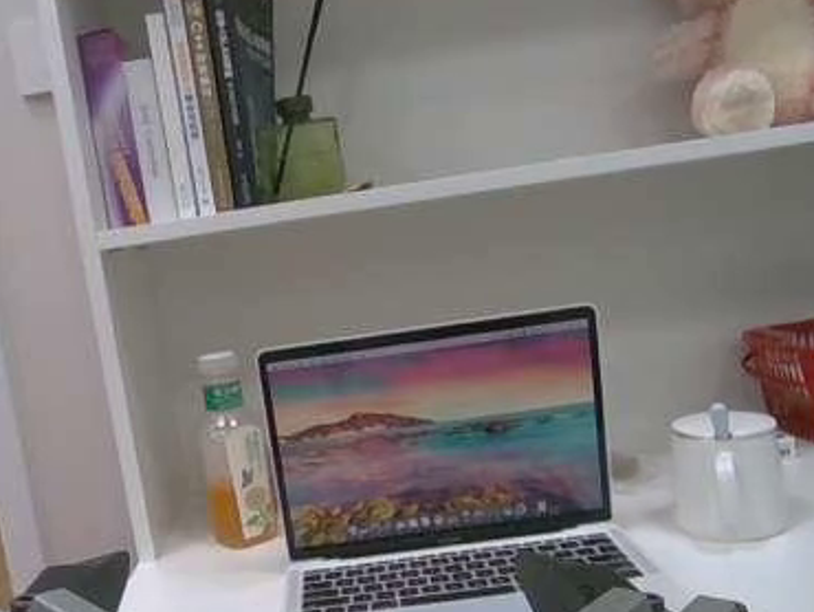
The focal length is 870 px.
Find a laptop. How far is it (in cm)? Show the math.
Location: (441, 452)
Edges: (283, 509), (607, 464)
Size in pixels = sqrt((607 - 283)^2 + (509 - 464)^2) = 327 px
Actual size ≈ 29.7 cm
Distance = focal length * actual size / size in pixels = 870 * 29.7 / 327 = 79.0 cm
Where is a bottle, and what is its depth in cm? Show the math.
Location: (236, 452)
Edges: (224, 354), (245, 546)
Size in pixels = sqrt((245 - 224)^2 + (546 - 354)^2) = 193 px
Actual size ≈ 20.2 cm
Distance = focal length * actual size / size in pixels = 870 * 20.2 / 193 = 91.1 cm
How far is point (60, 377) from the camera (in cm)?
114.1
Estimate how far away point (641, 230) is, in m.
1.069
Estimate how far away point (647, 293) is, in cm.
108.1
